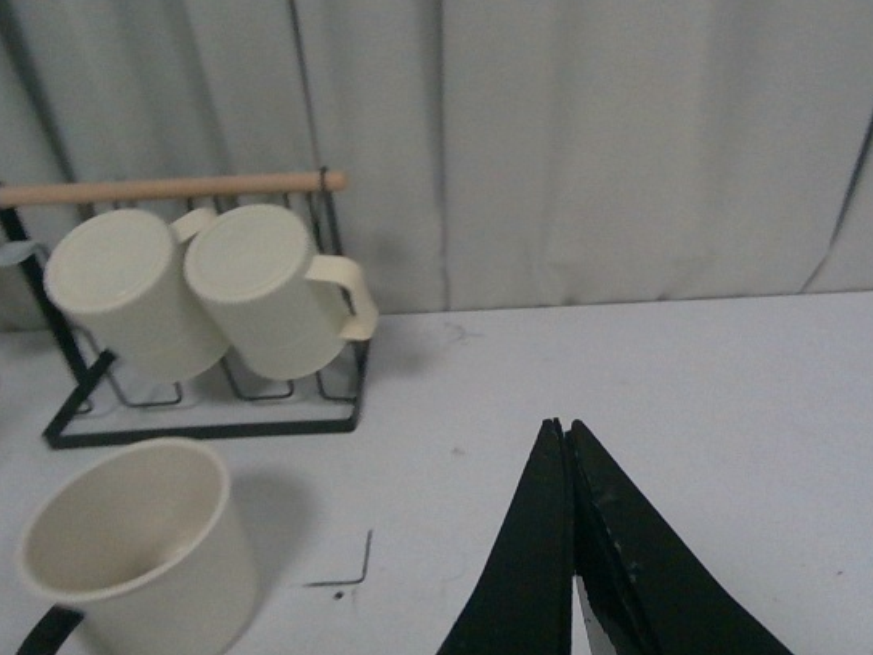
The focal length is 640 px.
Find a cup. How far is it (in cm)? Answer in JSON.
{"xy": [140, 586], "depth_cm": 26.9}
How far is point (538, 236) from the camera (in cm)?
54.3
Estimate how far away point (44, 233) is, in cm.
45.5
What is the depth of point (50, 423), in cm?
45.9
